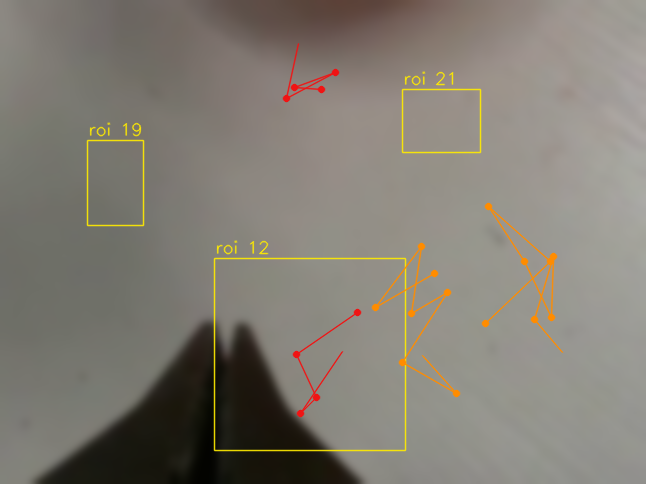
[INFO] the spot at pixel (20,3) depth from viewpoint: 45 centimeters
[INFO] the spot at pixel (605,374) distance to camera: 29 centimeters
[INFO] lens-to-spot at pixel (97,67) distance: 42 centimeters
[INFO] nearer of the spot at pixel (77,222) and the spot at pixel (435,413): the spot at pixel (435,413)
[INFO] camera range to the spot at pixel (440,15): 34 centimeters
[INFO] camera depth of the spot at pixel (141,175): 39 centimeters
